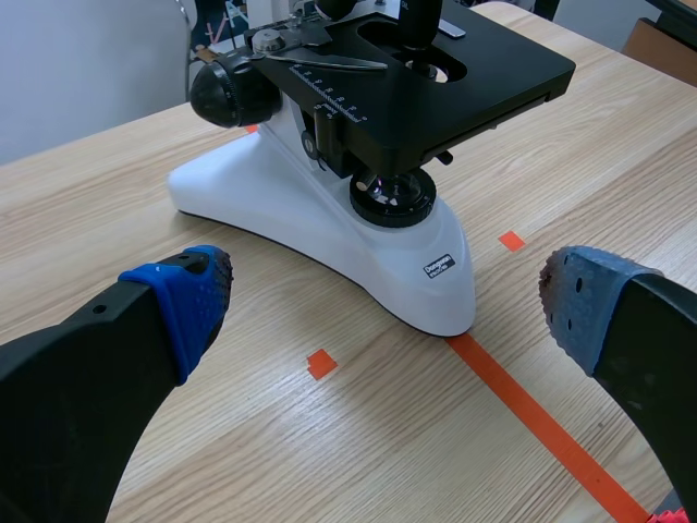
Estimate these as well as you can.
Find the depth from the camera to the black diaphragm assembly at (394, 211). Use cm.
Roughly 31 cm.
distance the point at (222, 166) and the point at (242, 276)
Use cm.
Roughly 10 cm.
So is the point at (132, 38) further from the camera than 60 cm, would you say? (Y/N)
Y.
